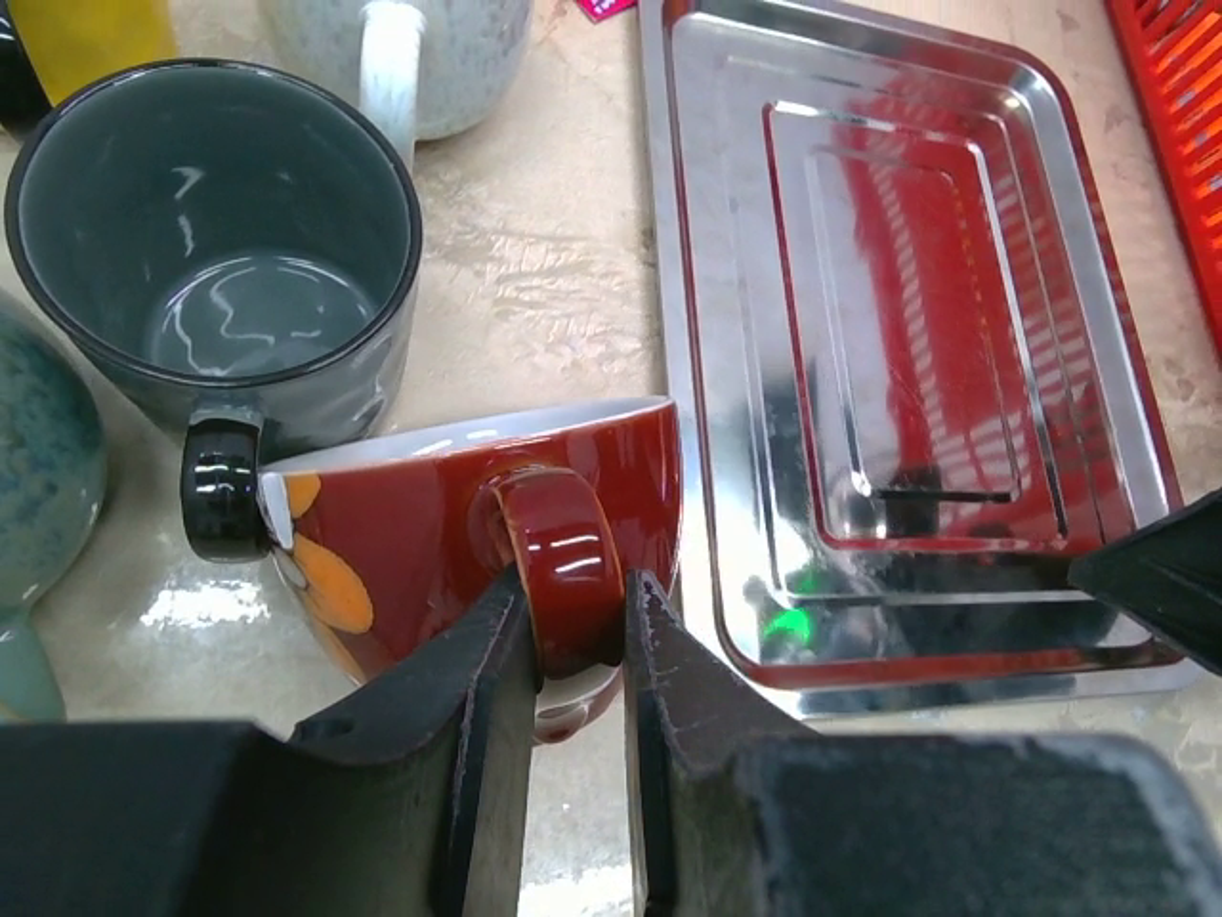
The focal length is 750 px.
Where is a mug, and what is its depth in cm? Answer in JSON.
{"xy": [214, 220], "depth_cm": 22.2}
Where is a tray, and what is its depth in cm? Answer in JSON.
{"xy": [909, 386], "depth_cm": 33.4}
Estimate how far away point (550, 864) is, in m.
0.235
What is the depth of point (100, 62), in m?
0.234
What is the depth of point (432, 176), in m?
0.296
